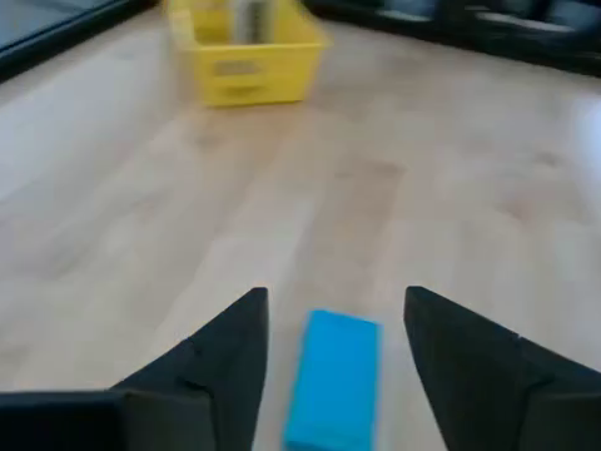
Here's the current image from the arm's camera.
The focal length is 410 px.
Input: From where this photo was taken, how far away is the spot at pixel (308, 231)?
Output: 25.8 centimeters
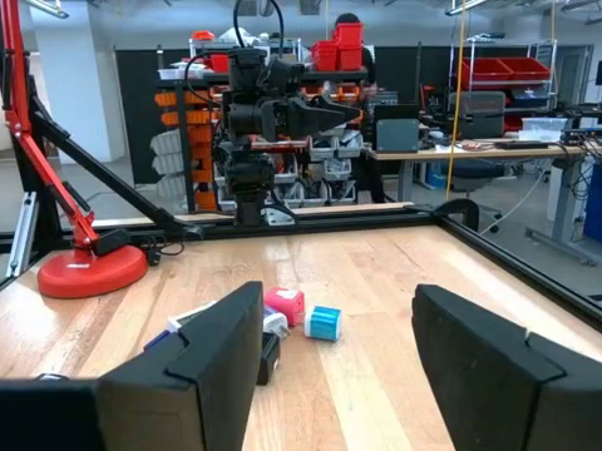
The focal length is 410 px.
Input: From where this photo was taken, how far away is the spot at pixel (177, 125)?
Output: 264.4 centimeters
